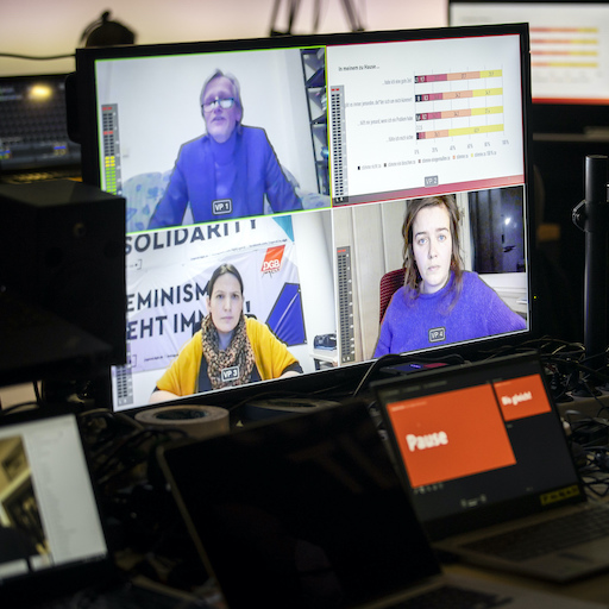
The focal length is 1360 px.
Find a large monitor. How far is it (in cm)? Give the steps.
Pixel: (311, 202)
Endpoints: (125, 227), (528, 167)
Size in pixels = √((528 − 125)² + (227 − 167)²) = 407 px
Actual size ≈ 53.3 cm
Distance from the camera = focal length × actual size / size in pixels = 1360 × 53.3 / 407 = 178.1 cm
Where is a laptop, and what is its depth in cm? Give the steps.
Pixel: (497, 470)
Endpoints: (407, 377), (595, 570)
Size in pixels = √((595 − 407)² + (570 − 377)²) = 269 px
Actual size ≈ 32.1 cm
Distance from the camera = focal length × actual size / size in pixels = 1360 × 32.1 / 269 = 162.3 cm
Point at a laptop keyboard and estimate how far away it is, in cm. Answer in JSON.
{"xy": [553, 534], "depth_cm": 158.5}
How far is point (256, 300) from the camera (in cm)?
175.1
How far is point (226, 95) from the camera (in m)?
1.708
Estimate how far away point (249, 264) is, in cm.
174.3
